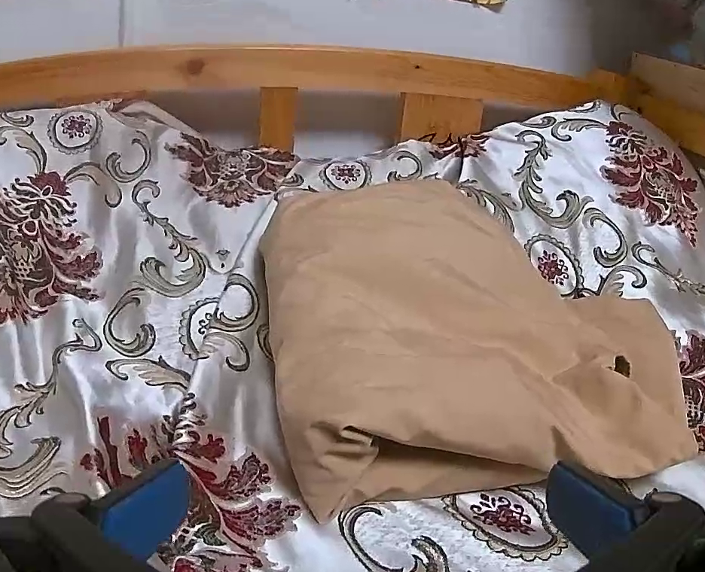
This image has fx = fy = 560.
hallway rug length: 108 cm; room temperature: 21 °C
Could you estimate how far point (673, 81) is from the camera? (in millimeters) 719 mm
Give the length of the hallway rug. 108 cm
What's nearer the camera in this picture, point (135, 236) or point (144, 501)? point (144, 501)
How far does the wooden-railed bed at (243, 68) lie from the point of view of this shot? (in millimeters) 664 mm
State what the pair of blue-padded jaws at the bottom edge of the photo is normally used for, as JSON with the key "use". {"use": "gripping and picking up objects"}
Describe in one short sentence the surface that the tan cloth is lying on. The tan cloth is lying on a shiny, silvery-white fabric cover with red floral and scrollwork patterns.
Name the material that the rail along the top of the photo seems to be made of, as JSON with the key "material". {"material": "wood"}
